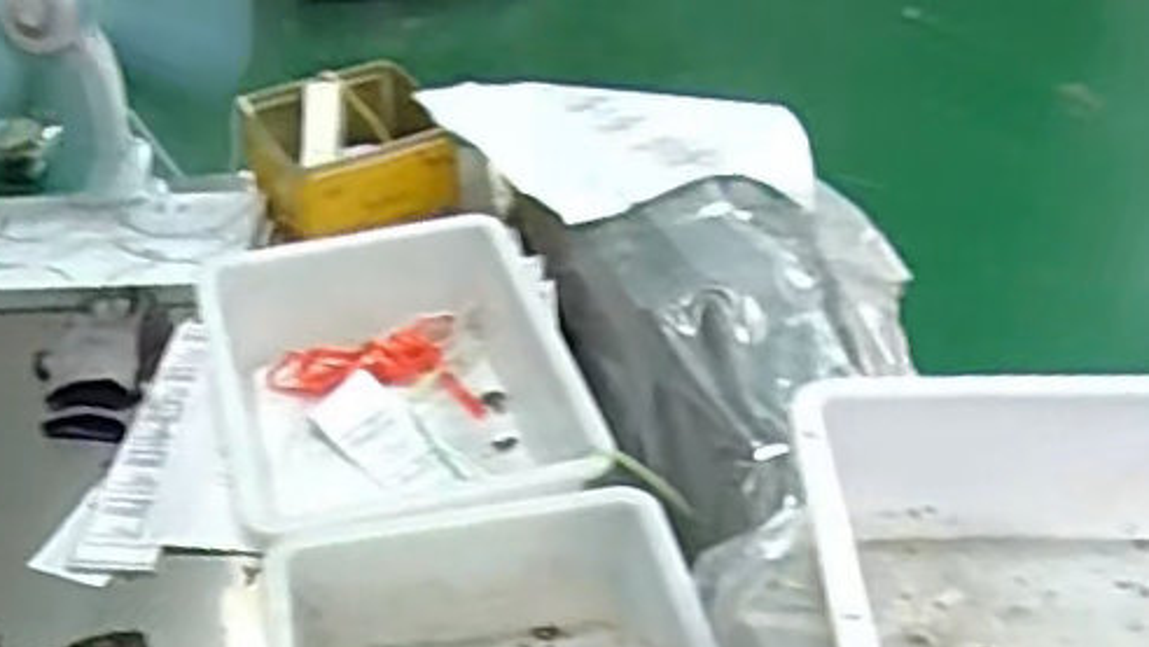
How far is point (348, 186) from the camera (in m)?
1.38
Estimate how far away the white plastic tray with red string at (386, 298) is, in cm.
114.5
